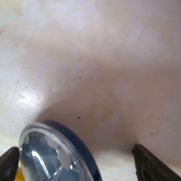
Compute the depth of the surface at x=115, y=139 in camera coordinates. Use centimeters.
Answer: 10.2 centimeters
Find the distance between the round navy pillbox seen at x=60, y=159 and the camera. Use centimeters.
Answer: 8.4 centimeters
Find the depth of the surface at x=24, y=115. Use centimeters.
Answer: 9.6 centimeters
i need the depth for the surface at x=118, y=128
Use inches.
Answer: 3.9 inches
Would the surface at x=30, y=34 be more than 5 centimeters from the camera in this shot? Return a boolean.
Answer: true
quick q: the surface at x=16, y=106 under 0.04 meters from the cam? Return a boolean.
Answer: false
